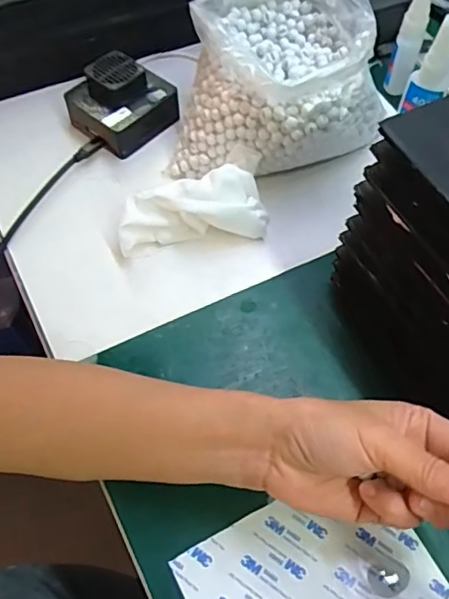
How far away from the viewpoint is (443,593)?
323mm

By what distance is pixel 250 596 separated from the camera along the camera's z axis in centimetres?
32.4

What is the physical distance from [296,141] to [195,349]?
0.18 m

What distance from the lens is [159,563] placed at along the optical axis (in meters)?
0.33

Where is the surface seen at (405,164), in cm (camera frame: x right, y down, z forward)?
(10.1, -7.5, 31.5)

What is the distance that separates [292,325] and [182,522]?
163 millimetres

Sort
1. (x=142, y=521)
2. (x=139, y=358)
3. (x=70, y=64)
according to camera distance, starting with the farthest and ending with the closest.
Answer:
(x=70, y=64) > (x=139, y=358) > (x=142, y=521)

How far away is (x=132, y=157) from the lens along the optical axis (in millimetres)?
520

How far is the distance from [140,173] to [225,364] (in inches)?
7.89

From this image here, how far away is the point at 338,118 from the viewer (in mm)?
436

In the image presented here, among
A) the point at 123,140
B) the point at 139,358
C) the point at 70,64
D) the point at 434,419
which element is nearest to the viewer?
the point at 434,419

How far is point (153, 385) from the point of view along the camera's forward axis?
1.106 feet

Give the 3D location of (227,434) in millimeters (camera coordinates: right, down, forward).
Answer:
(2, 75, 307)

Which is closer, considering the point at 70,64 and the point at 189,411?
the point at 189,411

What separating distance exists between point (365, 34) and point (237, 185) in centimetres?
14.5

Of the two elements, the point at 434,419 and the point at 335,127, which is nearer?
the point at 434,419

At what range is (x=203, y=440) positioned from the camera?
1.020ft

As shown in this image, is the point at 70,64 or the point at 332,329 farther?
the point at 70,64

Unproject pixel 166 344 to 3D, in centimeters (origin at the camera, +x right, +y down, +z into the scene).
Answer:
(-4.3, 3.3, 41.7)

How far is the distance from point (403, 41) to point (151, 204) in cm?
28.5

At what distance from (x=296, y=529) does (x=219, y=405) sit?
0.10 metres

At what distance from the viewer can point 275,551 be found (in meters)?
0.34

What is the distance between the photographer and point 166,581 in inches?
12.96
